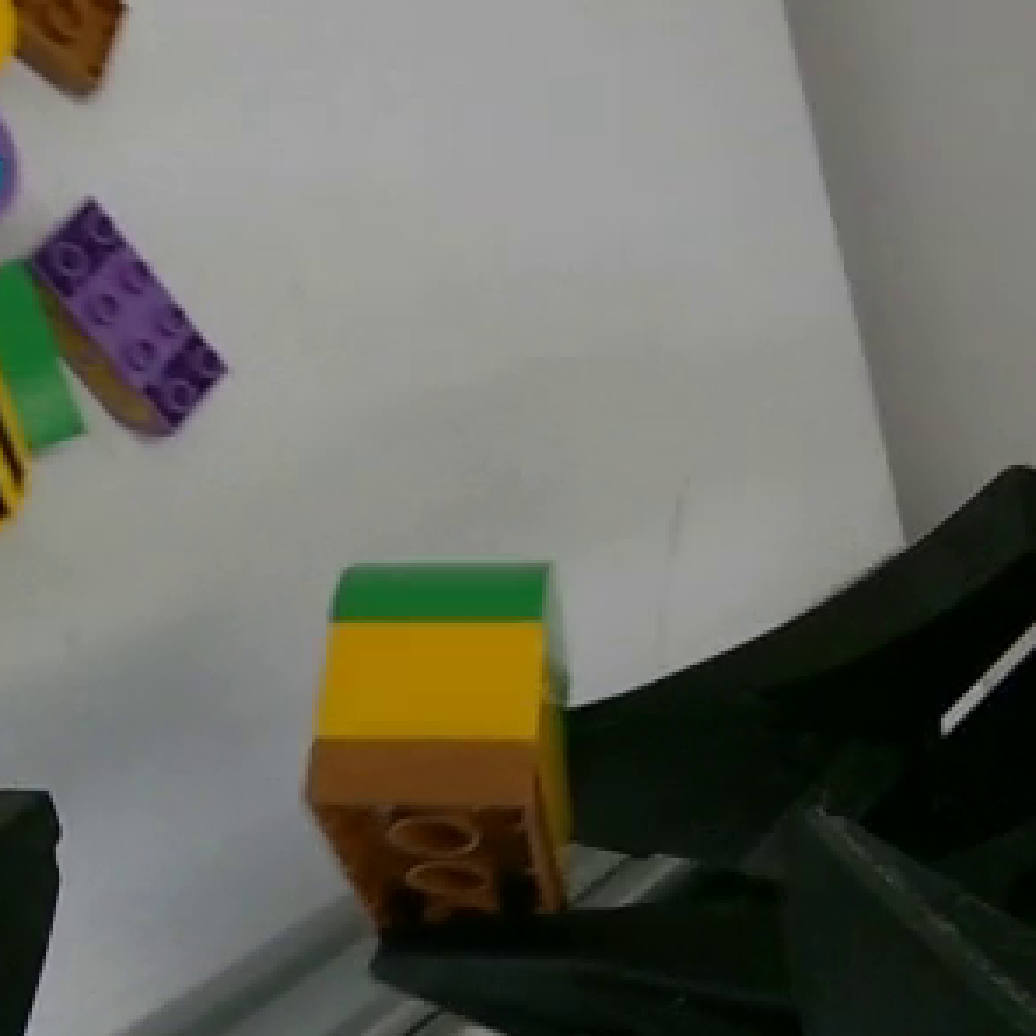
In terms of distance to the camera, which is greater: the yellow brick @ (400, 680) or the green curved brick @ (1, 299)?
A. the yellow brick
B. the green curved brick
B
Quick question, how long is the yellow brick @ (400, 680)?
A. 1.4 cm
B. 3.1 cm
B
